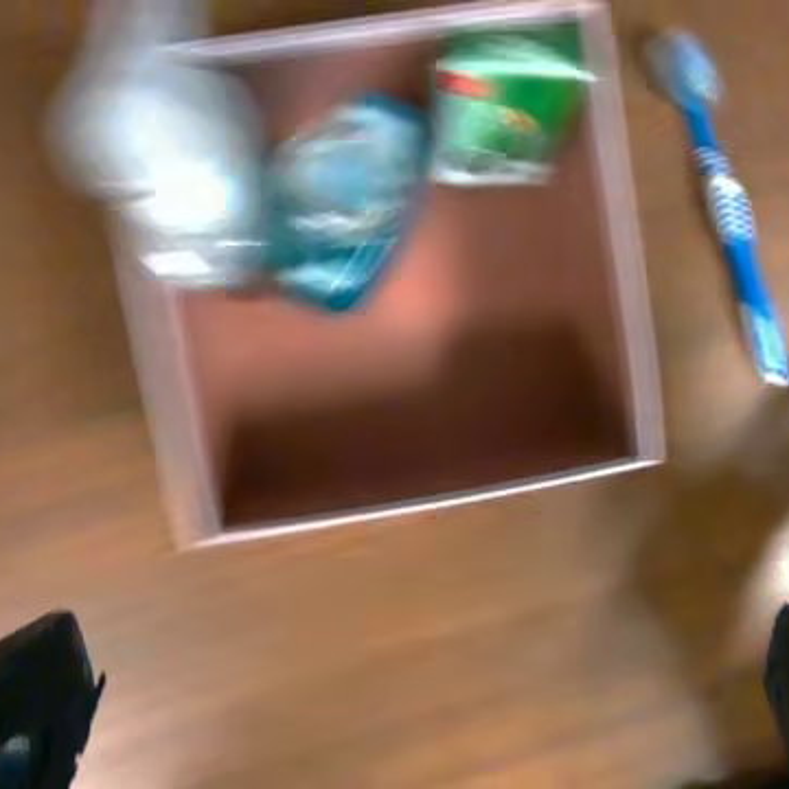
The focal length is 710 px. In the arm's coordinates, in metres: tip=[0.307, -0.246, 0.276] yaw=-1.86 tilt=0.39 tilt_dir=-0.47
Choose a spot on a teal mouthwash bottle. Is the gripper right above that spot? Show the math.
Teal mouthwash bottle: pixel (332, 202)
Going straight down, the gripper lands at: (396, 423)
Error right in the picture ≈ -0.021 m
Error up in the picture ≈ 0.080 m
Picture right, in the arm's axes = (cos(yaw), sin(yaw)) = (cos(-1.86), sin(-1.86)) = (-0.285, -0.958)
Picture up, in the arm's axes = (-sin(yaw), cos(yaw)) = (0.958, -0.285)
Move = error right × picture right + error up × picture up = -0.021 × (-0.285, -0.958) + 0.080 × (0.958, -0.285) = (0.083, -0.003) m
Goal = tip + move = (0.307, -0.246) + (0.083, -0.003) = (0.390, -0.249) m
Distance to move = √(0.083² + (-0.003)²) = 0.083 m
Lined up (within 0.02 m)? 0.083 ≥ 0.02, so no
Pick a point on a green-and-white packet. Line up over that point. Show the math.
Green-and-white packet: pixel (502, 99)
Going straight down, the gripper lands at: (396, 423)
Error right in the picture ≈ 0.042 m
Error up in the picture ≈ 0.143 m
Picture right, in the arm's axes = (cos(yaw), sin(yaw)) = (cos(-1.86), sin(-1.86)) = (-0.285, -0.958)
Picture up, in the arm's axes = (-sin(yaw), cos(yaw)) = (0.958, -0.285)
Move = error right × picture right + error up × picture up = 0.042 × (-0.285, -0.958) + 0.143 × (0.958, -0.285) = (0.125, -0.081) m
Goal = tip + move = (0.307, -0.246) + (0.125, -0.081) = (0.432, -0.327) m
Distance to move = √(0.125² + (-0.081)²) = 0.149 m
Lined up already (within 0.02 m)? 0.149 ≥ 0.02, so no
